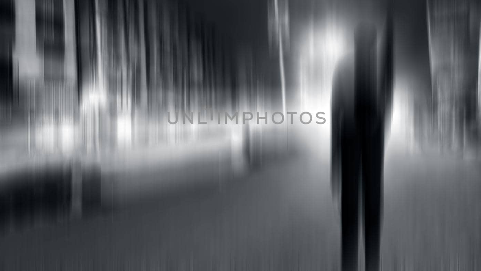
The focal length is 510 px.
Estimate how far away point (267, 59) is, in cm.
484.7
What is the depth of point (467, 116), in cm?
446.0
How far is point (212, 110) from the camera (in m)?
4.95
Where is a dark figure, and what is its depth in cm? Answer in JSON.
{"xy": [362, 141], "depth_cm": 339.2}
